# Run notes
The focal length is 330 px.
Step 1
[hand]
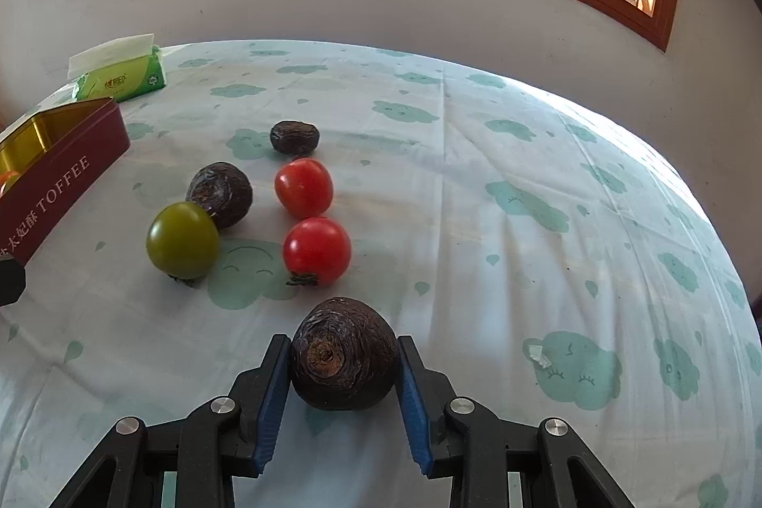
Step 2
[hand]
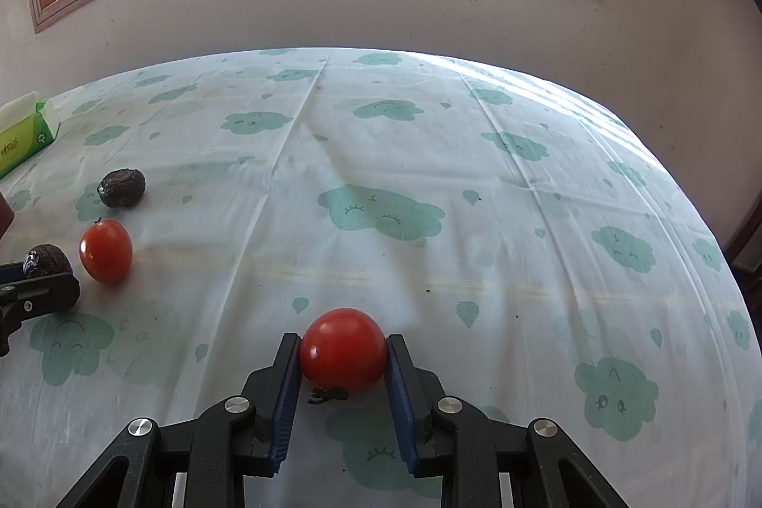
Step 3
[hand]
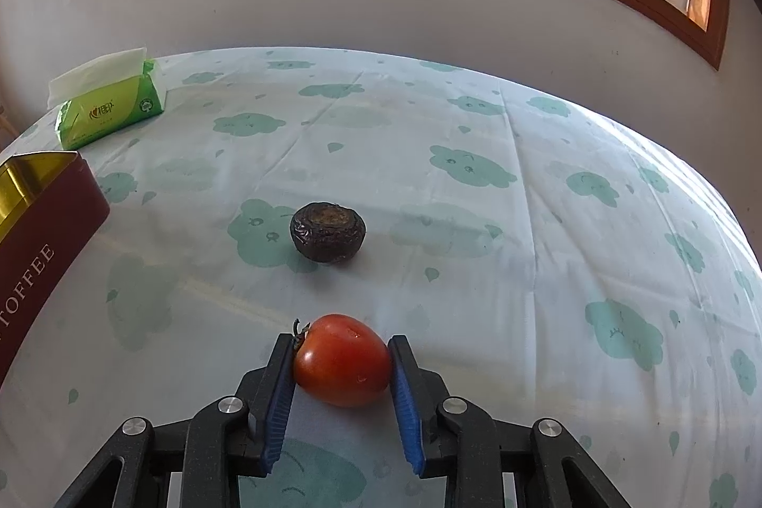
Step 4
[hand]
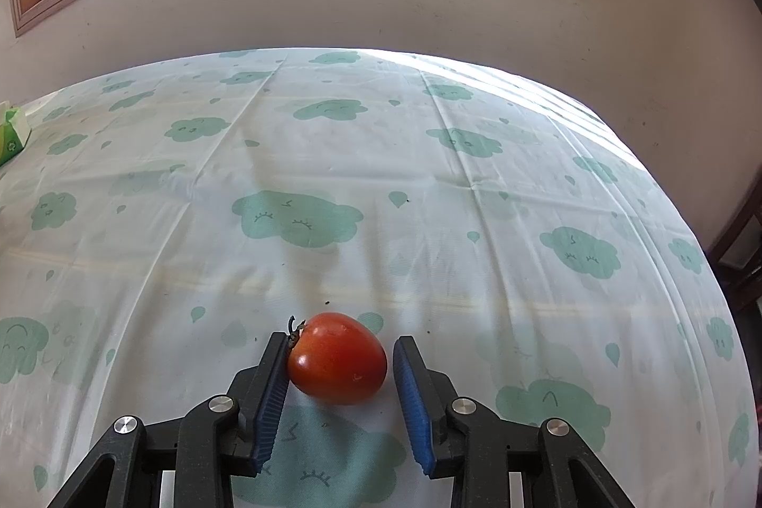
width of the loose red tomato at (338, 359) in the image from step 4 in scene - 3.2cm
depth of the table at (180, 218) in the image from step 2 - 18.1cm
